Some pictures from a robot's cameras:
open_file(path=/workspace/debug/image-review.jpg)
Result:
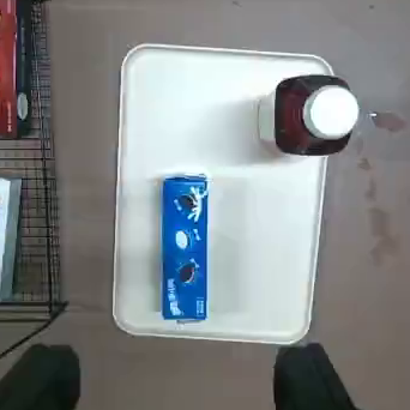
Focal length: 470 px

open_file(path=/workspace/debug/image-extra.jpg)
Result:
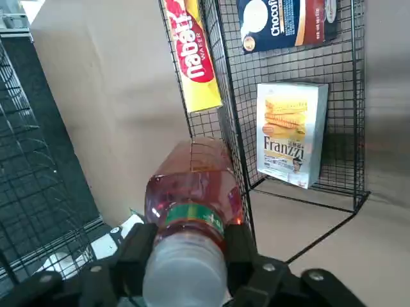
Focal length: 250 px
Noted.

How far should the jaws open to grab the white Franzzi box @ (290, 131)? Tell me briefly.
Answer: Width-wise, the white Franzzi box @ (290, 131) comes in at 104 millimetres.
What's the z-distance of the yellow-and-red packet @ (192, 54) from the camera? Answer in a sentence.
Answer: From where the picture was taken, the yellow-and-red packet @ (192, 54) is about 231 millimetres away.
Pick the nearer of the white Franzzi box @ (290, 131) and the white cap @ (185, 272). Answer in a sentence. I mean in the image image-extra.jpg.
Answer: Out of the white Franzzi box @ (290, 131) and the white cap @ (185, 272), closest to the camera is the white cap.
